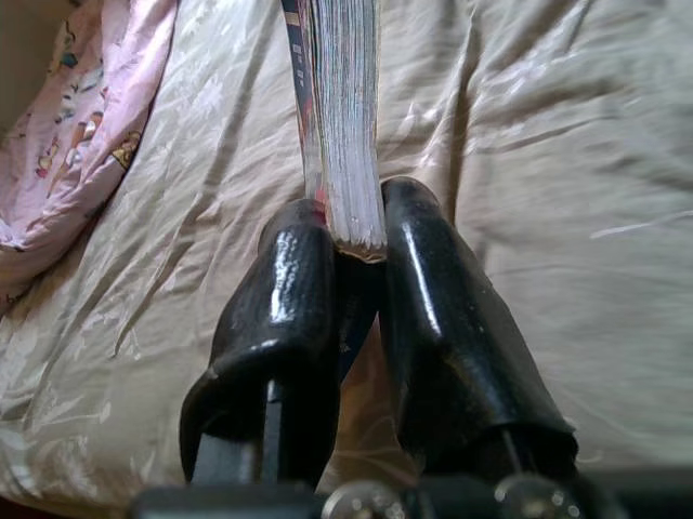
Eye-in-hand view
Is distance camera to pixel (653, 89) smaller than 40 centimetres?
Yes.

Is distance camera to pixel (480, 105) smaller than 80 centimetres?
Yes.

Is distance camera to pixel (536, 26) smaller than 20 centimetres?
No.

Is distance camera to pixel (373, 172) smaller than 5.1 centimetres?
No.

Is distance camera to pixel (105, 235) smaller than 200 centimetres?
Yes.

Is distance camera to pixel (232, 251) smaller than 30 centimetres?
No.

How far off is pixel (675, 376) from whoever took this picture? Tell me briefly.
Roughly 18.7 centimetres.

